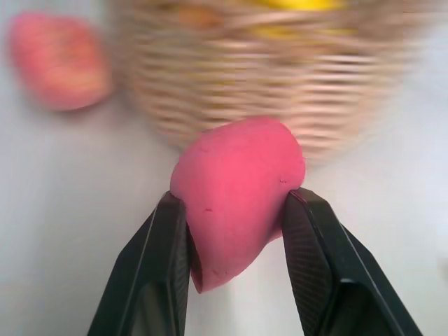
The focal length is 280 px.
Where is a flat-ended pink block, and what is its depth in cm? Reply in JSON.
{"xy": [234, 178], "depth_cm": 7.6}
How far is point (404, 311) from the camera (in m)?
0.056
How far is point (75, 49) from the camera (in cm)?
17.1
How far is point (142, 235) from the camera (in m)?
0.066
